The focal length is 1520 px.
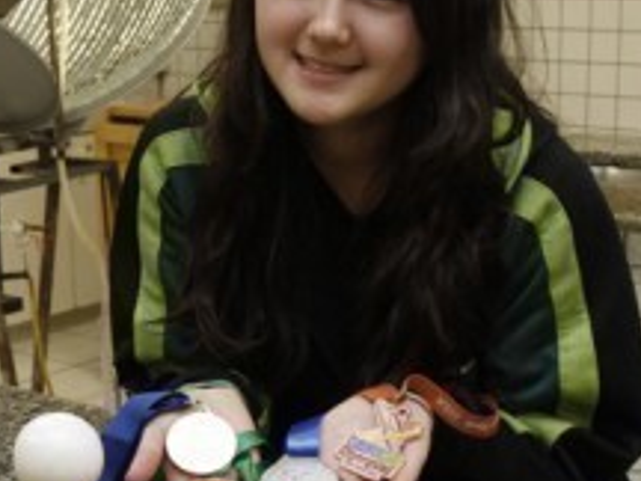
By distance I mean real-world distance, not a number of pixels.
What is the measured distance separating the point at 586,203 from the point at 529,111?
0.10 meters

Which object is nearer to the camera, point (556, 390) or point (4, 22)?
point (556, 390)

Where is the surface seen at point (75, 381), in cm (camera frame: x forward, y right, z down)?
(465, -75, 43)

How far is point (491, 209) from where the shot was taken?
1448 mm

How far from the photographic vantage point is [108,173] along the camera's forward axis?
3149mm

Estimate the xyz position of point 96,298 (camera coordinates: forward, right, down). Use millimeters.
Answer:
(5299, -781, 200)

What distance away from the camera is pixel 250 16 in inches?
59.2

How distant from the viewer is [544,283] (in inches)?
56.6

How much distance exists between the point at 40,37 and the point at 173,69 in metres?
2.94

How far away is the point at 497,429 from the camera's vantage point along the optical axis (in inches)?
54.0

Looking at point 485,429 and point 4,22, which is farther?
point 4,22

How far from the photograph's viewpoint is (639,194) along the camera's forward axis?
3.08 m

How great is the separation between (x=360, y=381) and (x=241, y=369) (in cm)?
12

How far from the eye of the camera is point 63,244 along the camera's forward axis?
5.21m

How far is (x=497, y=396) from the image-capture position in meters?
1.46

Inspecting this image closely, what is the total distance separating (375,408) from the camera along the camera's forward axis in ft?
4.33

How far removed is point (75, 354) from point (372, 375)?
3614 millimetres

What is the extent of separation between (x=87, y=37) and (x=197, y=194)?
93 cm

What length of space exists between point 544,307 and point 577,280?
0.04m

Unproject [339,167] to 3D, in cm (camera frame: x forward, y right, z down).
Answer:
(154, 2, -7)
